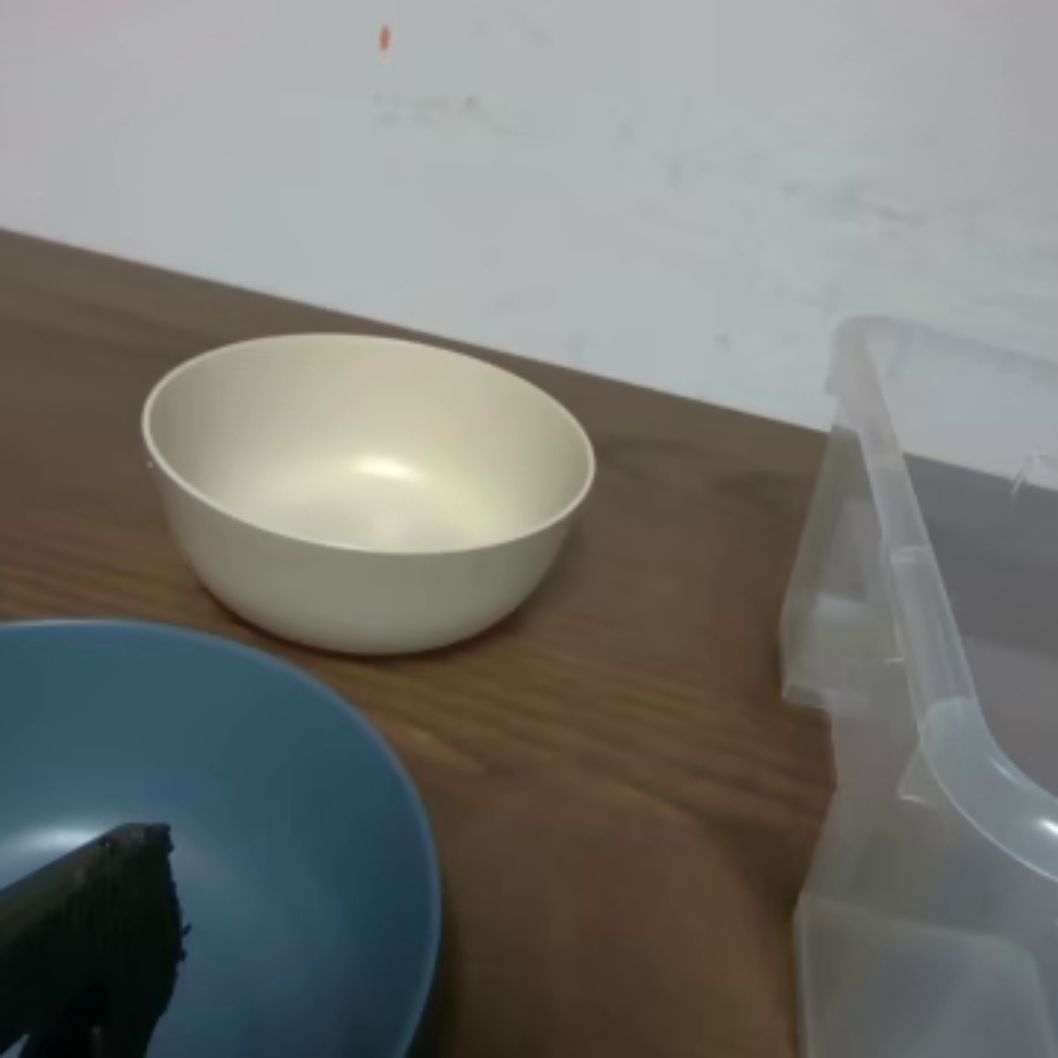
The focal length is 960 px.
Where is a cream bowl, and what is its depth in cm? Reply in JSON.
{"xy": [368, 468], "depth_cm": 43.7}
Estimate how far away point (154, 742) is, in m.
0.267
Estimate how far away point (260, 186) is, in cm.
57.3
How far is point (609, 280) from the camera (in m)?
0.578
